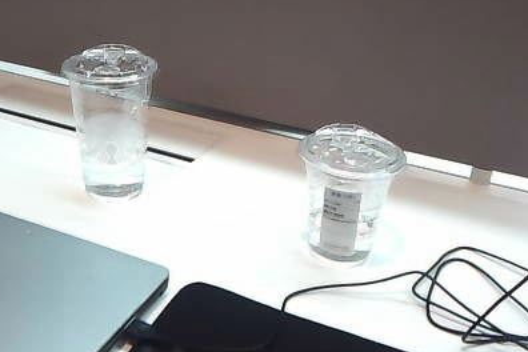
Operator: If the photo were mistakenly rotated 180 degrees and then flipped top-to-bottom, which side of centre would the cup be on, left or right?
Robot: Left
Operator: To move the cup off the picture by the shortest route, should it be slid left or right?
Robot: Right
